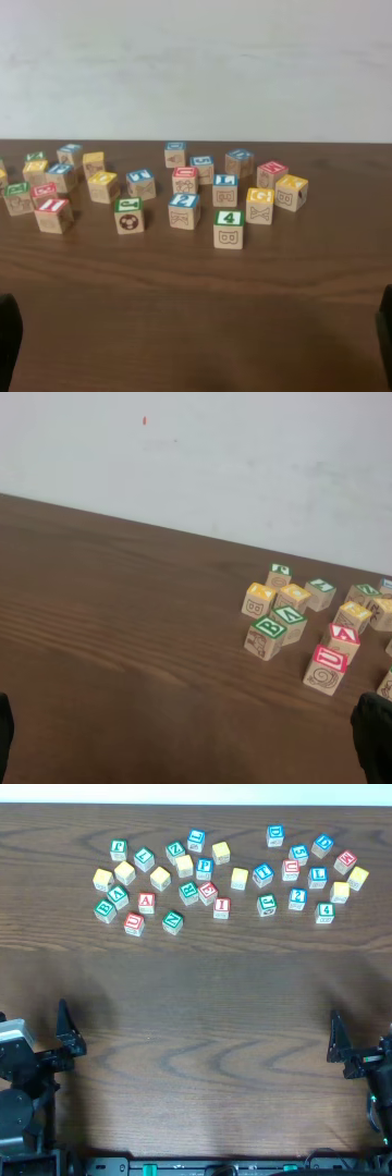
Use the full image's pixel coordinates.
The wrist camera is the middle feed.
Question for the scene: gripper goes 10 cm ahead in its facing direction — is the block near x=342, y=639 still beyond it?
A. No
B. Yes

B

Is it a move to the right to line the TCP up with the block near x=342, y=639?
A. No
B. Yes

B

